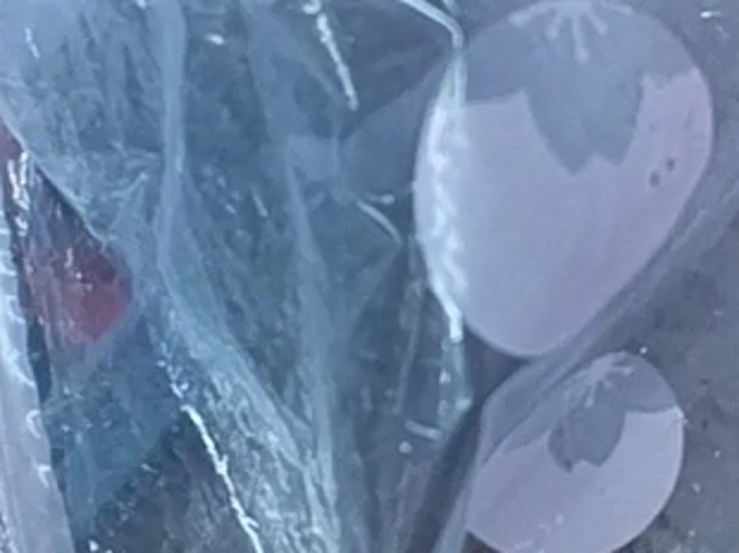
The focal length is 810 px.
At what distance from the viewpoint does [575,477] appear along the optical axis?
27.9 cm

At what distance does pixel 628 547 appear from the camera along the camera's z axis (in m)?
0.268

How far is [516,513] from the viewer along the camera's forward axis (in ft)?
0.921

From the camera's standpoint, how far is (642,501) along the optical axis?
0.270 meters
